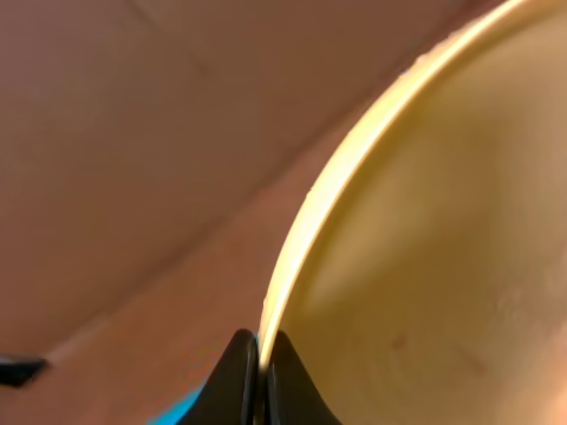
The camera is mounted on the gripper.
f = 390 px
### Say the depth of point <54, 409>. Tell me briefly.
Roughly 26.3 inches from the viewpoint.

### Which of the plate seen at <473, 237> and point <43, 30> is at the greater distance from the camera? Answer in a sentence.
That would be point <43, 30>.

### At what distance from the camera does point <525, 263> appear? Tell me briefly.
About 4.7 inches from the camera.

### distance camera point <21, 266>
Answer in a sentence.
It's about 22.4 inches away.

